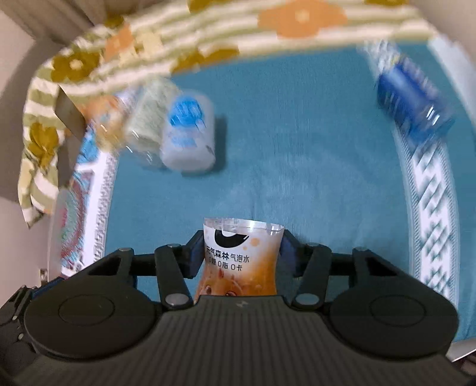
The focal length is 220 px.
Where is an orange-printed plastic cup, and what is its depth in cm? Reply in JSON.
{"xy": [242, 249], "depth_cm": 11.0}
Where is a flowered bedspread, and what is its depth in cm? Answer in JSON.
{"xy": [179, 35], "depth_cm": 71.4}
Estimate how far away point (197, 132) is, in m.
0.22
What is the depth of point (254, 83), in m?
0.28
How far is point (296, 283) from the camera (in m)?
0.18
